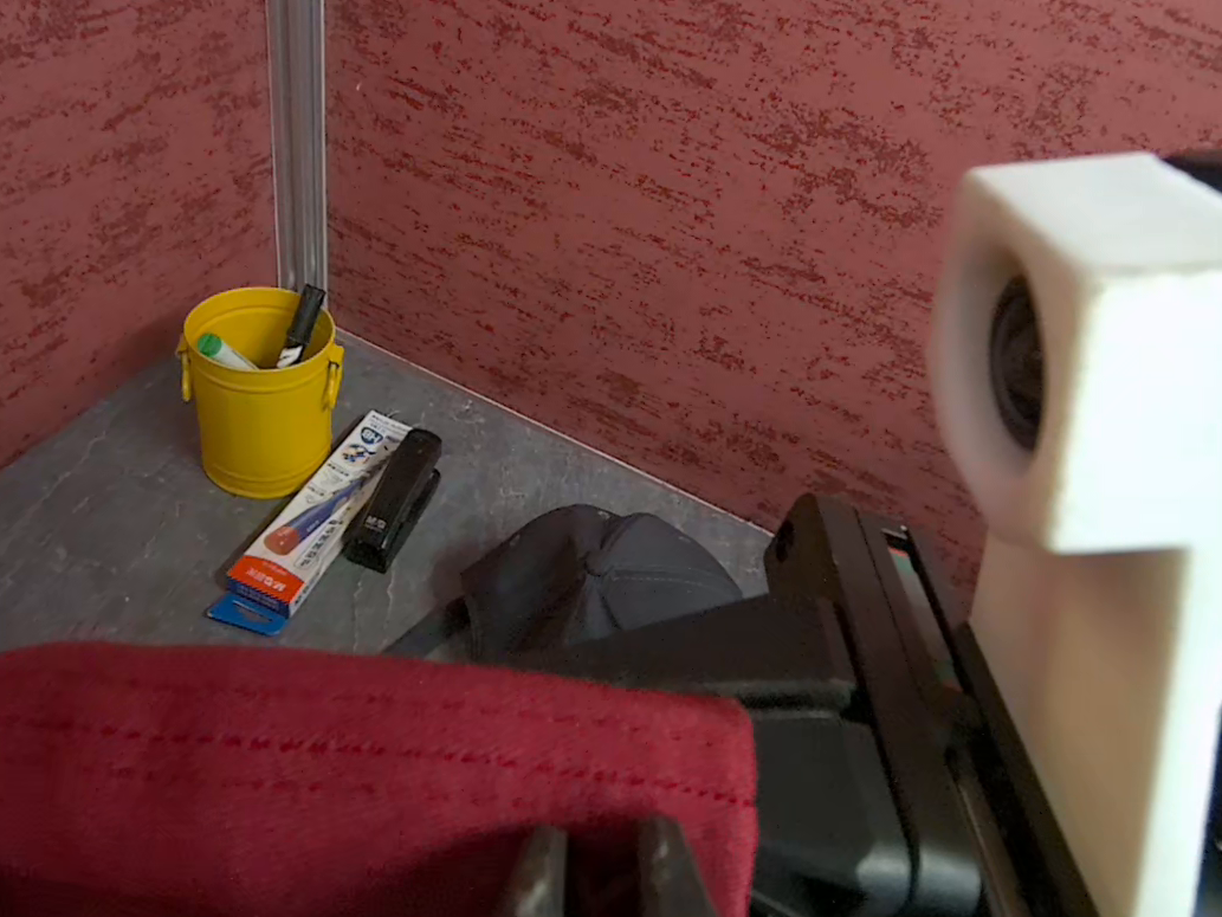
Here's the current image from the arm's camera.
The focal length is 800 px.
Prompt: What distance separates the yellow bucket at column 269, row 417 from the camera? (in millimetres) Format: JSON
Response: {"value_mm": 551}

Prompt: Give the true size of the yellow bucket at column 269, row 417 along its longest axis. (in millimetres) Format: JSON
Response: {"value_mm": 144}

